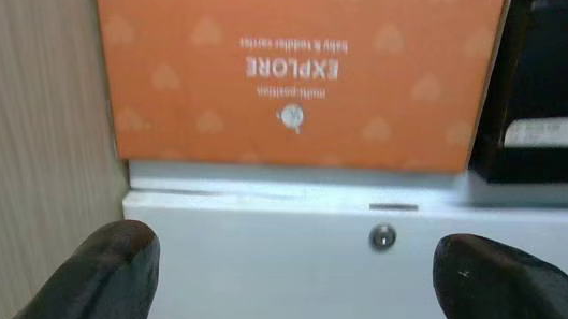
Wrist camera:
(1) What's the distance from my viewpoint to the small round metal stud seen at (383, 237) in millimetres? Answer in a sentence.
Solution: The distance from the camera to the small round metal stud seen at (383, 237) is 354 millimetres.
(2) Tell me if the small round metal stud seen at (383, 237) is wider than 10 millimetres. Reply YES or NO.
Solution: YES
